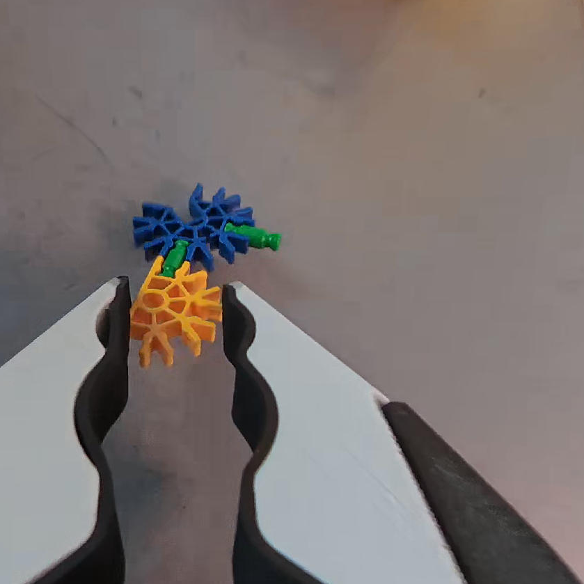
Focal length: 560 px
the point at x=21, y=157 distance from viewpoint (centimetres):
17.3
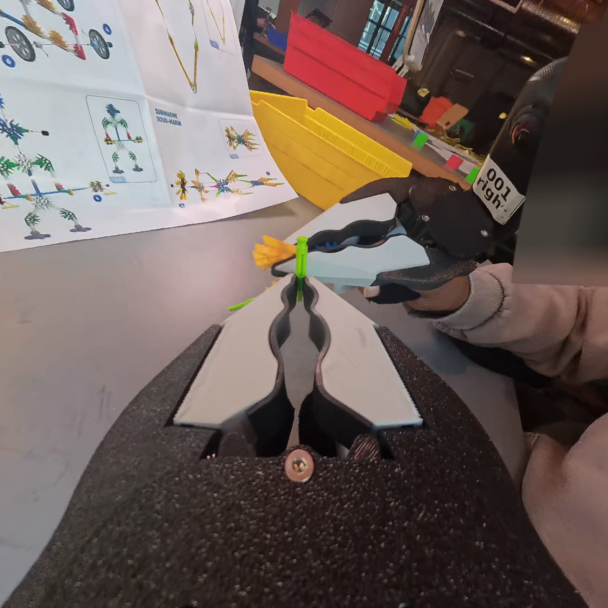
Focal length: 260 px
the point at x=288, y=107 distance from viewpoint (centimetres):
52.2
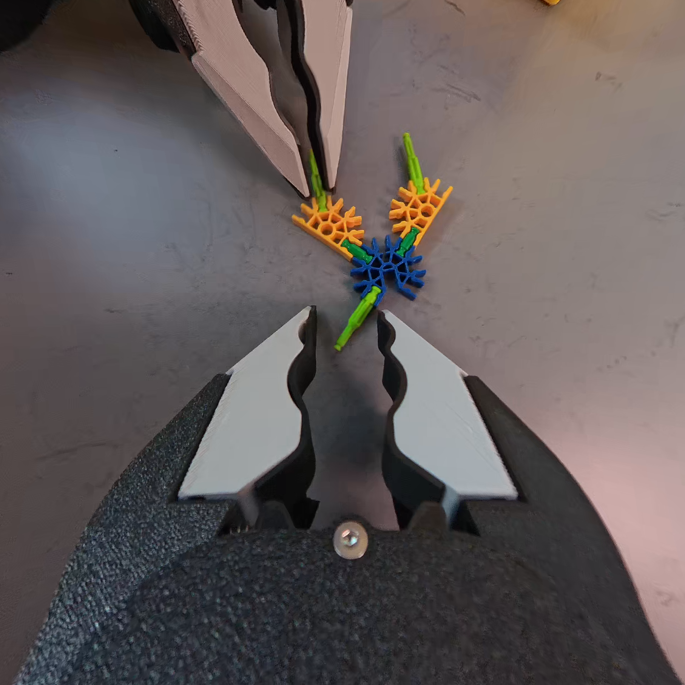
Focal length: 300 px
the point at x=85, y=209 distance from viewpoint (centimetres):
16.3
